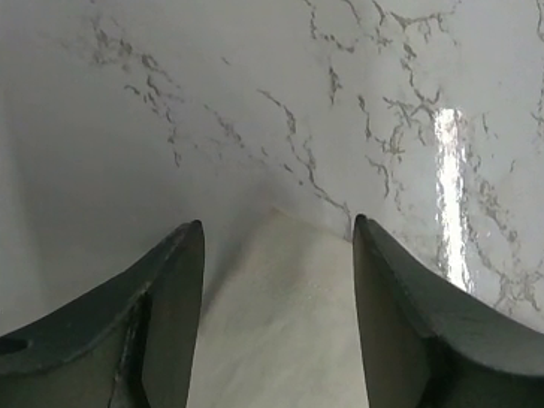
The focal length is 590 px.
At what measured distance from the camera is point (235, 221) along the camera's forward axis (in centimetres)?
15.6

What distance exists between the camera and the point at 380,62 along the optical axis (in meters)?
0.16

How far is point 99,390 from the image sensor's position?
0.225 feet

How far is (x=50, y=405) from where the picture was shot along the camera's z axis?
0.182 ft

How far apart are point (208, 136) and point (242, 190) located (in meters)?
0.02

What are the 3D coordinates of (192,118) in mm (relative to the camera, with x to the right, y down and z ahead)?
(-20, -21, 146)

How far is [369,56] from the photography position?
0.16 metres

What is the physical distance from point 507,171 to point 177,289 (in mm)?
118

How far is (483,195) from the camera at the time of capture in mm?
181

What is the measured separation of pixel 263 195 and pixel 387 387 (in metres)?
0.07

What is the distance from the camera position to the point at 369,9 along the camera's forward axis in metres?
0.16

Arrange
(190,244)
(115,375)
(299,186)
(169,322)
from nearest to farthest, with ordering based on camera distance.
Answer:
1. (115,375)
2. (169,322)
3. (190,244)
4. (299,186)

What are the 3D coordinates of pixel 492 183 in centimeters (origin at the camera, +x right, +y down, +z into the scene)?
(6.9, -0.7, 18.1)

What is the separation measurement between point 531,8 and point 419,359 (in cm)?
13.9

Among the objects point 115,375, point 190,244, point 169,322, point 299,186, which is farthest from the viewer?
point 299,186

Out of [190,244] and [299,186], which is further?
[299,186]

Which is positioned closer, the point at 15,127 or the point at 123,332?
the point at 123,332

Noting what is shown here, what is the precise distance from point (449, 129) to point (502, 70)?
0.083 feet

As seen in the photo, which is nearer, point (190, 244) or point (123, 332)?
point (123, 332)

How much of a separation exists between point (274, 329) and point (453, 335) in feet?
0.30

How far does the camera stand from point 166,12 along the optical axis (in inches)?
5.47

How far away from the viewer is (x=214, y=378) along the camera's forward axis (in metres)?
0.16

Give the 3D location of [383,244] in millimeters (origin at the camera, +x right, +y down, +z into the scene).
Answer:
(23, 8, 122)
